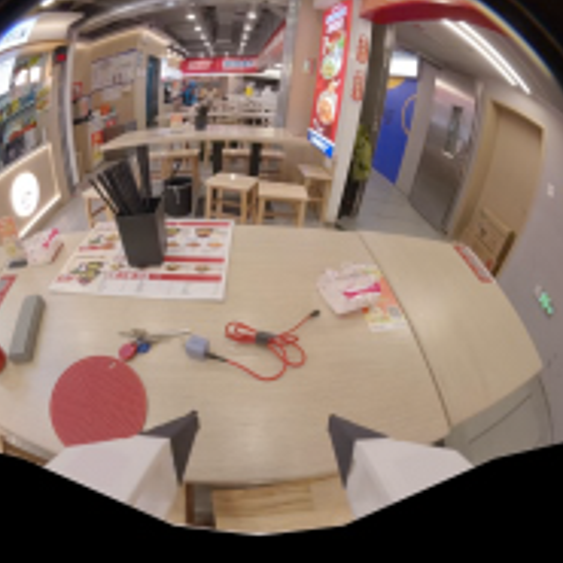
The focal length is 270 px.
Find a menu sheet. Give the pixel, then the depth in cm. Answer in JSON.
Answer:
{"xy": [153, 281], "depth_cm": 48.6}

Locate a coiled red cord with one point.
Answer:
(263, 336)

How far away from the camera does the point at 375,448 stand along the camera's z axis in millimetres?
85

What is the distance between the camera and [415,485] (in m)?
0.056

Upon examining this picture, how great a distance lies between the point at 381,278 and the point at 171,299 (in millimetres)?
464

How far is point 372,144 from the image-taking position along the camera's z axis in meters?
2.097

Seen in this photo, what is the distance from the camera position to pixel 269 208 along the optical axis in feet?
7.650

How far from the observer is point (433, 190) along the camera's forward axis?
113.54 inches

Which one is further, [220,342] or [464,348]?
[464,348]

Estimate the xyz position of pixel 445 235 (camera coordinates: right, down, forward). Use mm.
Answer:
(2088, -601, 2862)

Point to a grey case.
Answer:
[25, 327]

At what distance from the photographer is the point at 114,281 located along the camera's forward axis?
47.0 centimetres

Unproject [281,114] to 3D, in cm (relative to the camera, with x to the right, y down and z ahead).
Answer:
(3.8, -178.3, 241.8)

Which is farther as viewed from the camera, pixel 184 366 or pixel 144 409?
pixel 184 366

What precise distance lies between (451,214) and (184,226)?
10.489 ft

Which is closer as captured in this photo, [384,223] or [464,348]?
[464,348]

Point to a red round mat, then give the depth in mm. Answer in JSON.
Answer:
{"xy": [98, 400], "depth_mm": 288}

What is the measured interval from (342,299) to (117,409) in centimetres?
40.7

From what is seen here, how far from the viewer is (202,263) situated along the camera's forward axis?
21.49 inches

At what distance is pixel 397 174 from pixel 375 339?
13.932 ft

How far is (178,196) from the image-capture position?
6.382ft

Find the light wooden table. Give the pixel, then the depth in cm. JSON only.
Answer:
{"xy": [421, 336], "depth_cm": 48.0}
